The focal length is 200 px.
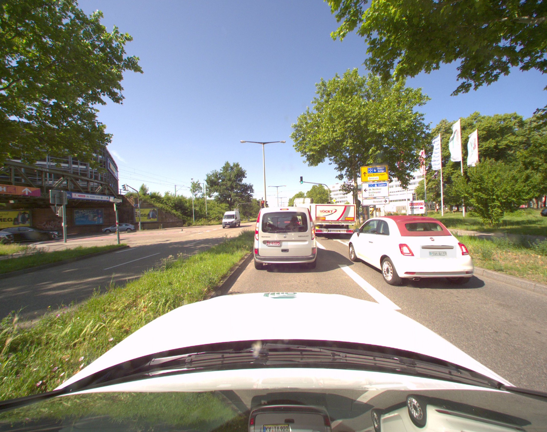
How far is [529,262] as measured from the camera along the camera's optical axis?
17.0 feet

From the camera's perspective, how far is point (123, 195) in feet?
126

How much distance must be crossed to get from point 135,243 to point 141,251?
629 centimetres

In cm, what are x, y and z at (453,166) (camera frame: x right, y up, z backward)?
(3676, 986, -4263)

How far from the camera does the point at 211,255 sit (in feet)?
21.6

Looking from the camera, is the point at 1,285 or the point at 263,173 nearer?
the point at 1,285

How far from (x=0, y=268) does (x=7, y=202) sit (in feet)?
120

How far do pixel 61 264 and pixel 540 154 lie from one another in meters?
32.6

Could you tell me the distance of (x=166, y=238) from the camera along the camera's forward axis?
62.9 feet

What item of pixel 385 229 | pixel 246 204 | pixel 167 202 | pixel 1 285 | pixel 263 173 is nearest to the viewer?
pixel 385 229

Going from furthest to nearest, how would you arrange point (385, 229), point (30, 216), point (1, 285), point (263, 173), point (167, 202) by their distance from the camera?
1. point (167, 202)
2. point (30, 216)
3. point (263, 173)
4. point (1, 285)
5. point (385, 229)

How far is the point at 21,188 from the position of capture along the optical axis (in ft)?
77.1

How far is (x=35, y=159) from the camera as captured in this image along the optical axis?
11680 millimetres

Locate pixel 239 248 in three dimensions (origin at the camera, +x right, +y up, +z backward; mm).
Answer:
(-1514, -1336, -8197)

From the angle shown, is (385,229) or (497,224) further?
(497,224)

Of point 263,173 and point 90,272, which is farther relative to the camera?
point 263,173

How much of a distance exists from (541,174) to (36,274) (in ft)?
101

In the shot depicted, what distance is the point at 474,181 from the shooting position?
1436cm

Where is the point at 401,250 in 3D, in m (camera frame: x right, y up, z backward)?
(2.51, -0.72, -4.14)

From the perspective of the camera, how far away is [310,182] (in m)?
24.6

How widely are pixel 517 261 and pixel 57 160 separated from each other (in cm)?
2014

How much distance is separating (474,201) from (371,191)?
7390mm

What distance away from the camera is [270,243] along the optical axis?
5.51m
